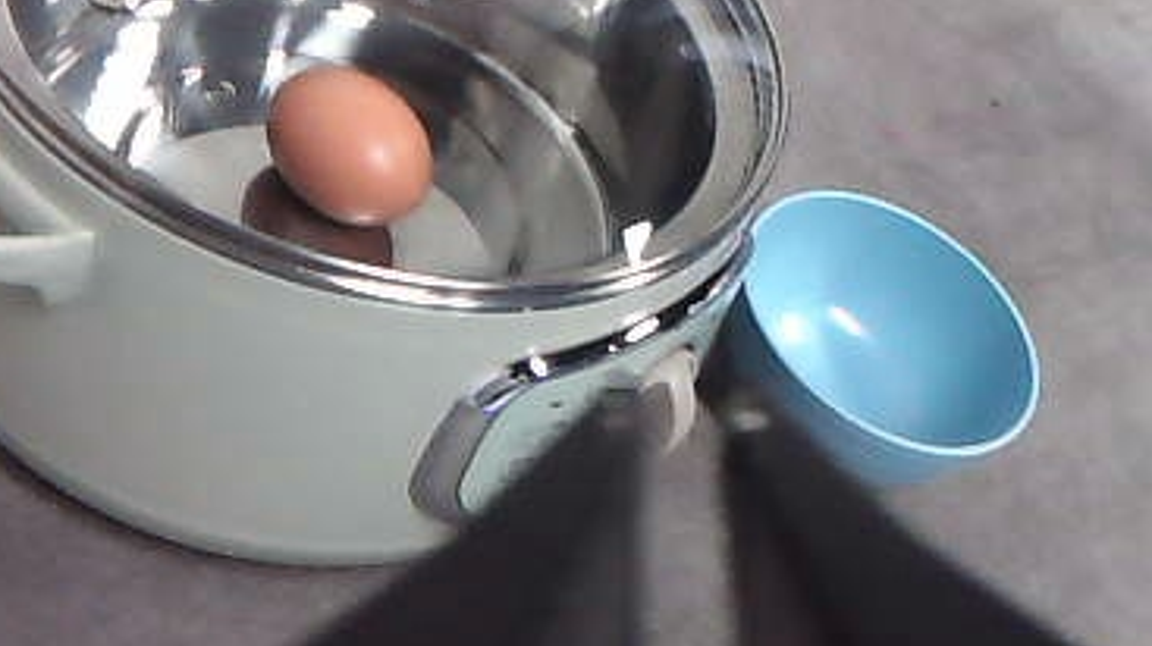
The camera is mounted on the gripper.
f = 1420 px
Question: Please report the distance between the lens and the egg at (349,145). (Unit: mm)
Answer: ~428 mm

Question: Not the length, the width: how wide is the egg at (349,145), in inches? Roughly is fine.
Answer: ~2 in

